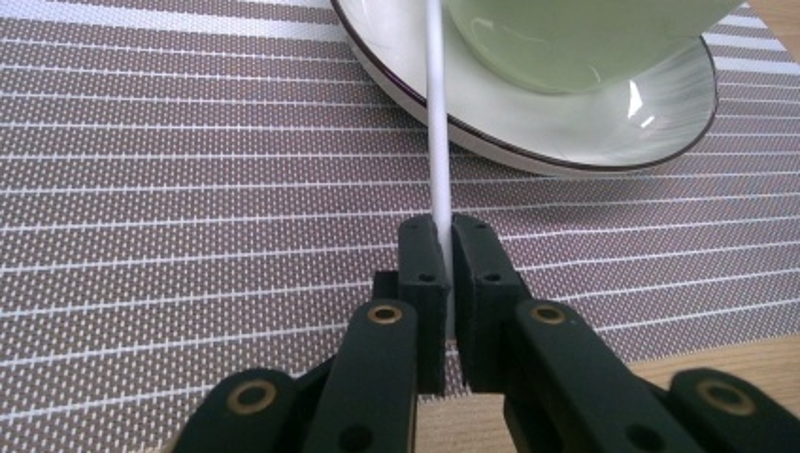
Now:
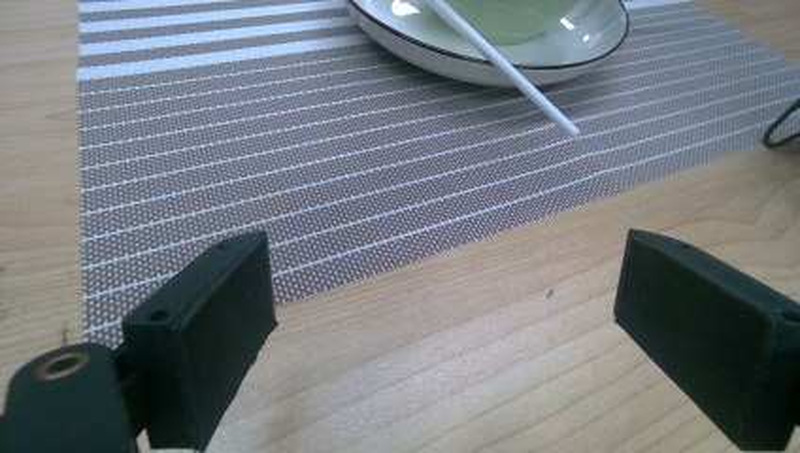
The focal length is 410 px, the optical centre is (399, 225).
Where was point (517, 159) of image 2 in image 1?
hidden
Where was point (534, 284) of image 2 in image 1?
out of view
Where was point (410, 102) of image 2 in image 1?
[376, 150]
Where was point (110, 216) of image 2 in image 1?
out of view
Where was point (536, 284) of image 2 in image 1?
out of view
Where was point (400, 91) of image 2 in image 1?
[370, 129]
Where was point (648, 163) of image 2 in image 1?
[674, 324]
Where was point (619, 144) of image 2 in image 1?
[644, 283]
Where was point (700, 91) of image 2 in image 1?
[783, 219]
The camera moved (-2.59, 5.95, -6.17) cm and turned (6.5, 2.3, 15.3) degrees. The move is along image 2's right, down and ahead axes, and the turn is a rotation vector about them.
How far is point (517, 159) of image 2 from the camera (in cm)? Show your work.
Same point in image 1: hidden, so can't triangulate
Depth by eye ≈ 20.4 cm
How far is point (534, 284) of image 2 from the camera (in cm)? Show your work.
Same point in image 1: out of view, so can't triangulate
Depth by eye ≈ 16.2 cm
